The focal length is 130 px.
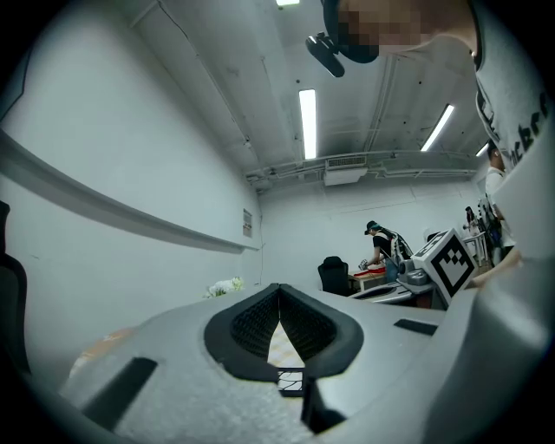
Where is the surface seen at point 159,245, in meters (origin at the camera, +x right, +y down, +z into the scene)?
(-1.093, 0.242, 0.965)

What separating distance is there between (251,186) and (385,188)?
3480mm

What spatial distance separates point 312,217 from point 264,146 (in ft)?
6.268

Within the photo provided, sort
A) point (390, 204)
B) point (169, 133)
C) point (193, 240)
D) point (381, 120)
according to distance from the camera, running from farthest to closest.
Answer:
point (390, 204) → point (381, 120) → point (193, 240) → point (169, 133)

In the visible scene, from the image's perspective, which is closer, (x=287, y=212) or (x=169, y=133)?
(x=169, y=133)

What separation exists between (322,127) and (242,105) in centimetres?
145.2

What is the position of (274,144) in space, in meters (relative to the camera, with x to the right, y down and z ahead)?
(-0.058, -1.490, 2.361)

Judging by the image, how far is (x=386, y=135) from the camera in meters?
2.103

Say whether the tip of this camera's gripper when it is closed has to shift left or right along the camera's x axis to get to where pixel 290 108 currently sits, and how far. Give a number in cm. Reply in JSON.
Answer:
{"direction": "right", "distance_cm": 19.0}

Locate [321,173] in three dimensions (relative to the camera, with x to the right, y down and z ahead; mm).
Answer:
(1115, -1176, 3131)

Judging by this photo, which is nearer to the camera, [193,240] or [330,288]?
[193,240]

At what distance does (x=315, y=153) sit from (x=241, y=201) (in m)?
1.613

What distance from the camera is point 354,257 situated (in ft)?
8.650

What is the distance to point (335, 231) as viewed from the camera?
113.07 inches

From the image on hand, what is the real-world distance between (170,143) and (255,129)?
4.836 ft

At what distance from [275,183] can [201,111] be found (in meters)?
2.420

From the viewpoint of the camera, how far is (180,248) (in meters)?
1.198

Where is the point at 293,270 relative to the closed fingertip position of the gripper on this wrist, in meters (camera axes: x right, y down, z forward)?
(0.354, 1.097, 2.705)

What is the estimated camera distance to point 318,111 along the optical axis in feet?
5.845

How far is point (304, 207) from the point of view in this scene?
3.161m

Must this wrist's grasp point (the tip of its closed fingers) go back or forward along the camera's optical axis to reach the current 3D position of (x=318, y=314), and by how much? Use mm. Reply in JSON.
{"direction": "back", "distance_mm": 45}

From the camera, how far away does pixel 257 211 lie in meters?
3.278

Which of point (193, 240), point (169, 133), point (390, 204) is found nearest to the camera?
point (169, 133)

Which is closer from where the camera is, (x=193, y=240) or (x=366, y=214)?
(x=193, y=240)

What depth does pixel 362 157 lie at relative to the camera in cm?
232.7

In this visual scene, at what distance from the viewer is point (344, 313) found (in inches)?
2.39

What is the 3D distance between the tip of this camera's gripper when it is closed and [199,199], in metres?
1.622
